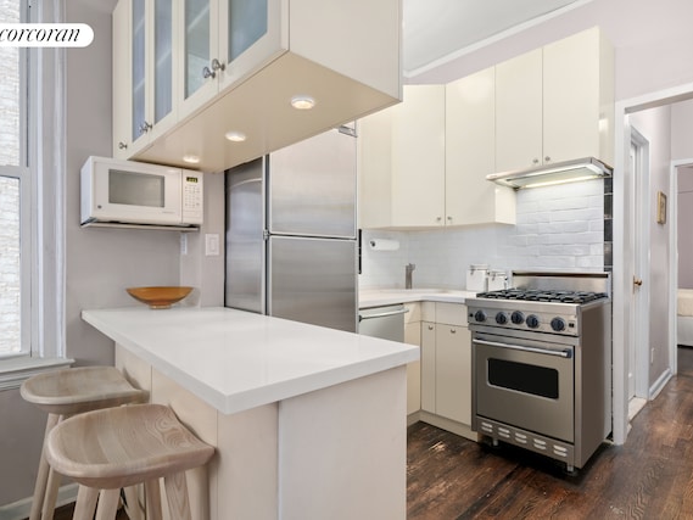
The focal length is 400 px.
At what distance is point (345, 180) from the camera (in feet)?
7.70

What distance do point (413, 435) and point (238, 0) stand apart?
8.49 feet

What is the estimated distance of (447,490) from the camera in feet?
6.76

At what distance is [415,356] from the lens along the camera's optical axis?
3.65ft

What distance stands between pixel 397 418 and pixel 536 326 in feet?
4.93

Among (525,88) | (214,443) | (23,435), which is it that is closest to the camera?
(214,443)

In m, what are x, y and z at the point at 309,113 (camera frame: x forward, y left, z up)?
(1.38, 0.12, 0.50)

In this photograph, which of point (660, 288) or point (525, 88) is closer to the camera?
point (525, 88)

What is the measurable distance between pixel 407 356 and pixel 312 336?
0.34 m

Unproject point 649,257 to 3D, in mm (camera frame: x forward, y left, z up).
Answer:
(3317, -2508, 20)

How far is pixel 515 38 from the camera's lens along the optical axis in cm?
310

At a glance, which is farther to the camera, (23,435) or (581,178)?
(581,178)

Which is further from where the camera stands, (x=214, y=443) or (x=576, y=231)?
(x=576, y=231)

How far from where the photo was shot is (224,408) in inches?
29.1

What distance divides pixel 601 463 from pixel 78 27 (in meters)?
3.68

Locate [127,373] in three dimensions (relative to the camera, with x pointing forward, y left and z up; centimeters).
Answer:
(187, 101, -52)

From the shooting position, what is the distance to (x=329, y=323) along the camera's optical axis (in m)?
2.25

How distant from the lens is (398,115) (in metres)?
3.22

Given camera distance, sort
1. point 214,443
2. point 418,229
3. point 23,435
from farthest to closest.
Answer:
point 418,229, point 23,435, point 214,443

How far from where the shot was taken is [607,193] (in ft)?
8.61

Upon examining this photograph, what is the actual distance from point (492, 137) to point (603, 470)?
7.15 feet

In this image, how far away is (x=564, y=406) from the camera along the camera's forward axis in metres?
2.21

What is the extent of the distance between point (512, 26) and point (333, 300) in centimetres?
255
